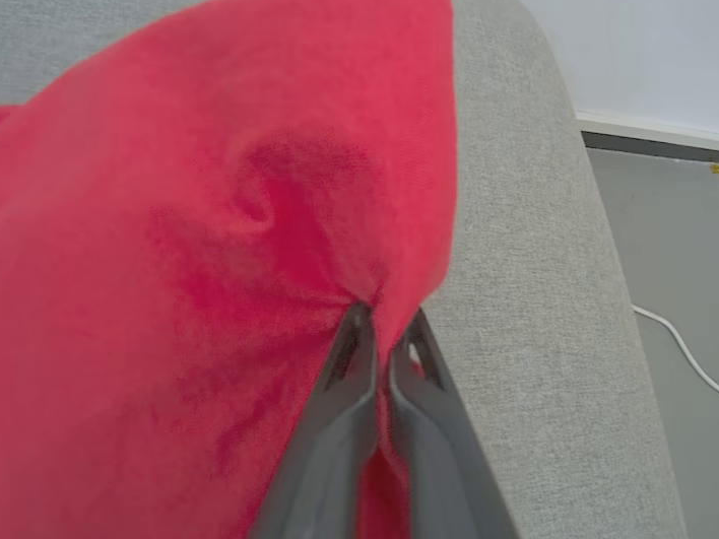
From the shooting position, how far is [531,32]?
13.17 inches

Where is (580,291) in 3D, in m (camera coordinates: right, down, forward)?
(0.112, 0.011, 0.245)

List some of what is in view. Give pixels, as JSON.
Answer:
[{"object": "red cloth", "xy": [106, 302]}]

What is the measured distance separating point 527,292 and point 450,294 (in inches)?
1.74

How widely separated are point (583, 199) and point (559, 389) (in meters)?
0.12

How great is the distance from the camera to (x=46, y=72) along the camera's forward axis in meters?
0.20

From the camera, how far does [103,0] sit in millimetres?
226

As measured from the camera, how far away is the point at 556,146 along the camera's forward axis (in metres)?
0.29

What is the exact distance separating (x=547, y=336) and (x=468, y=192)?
3.15 inches

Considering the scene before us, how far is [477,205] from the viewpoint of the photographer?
24.5 centimetres

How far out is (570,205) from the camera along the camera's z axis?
0.879 feet

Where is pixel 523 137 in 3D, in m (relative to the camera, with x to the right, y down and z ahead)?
(0.094, -0.076, 0.278)

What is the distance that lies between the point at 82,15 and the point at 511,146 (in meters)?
0.21

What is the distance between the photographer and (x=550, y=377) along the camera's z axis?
8.72 inches

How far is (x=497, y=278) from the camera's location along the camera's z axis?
0.23 meters
